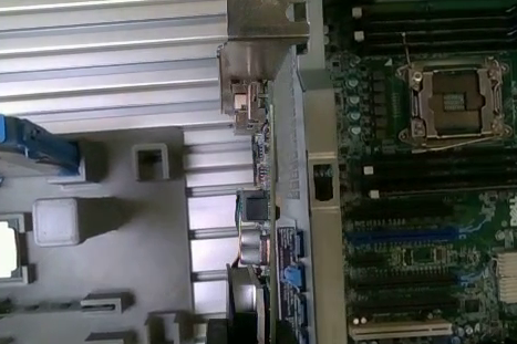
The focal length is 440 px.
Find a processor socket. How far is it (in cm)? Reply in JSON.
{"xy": [455, 94], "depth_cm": 38.2}
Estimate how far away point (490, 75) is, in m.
0.38
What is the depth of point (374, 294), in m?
0.39
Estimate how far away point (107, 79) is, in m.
0.40
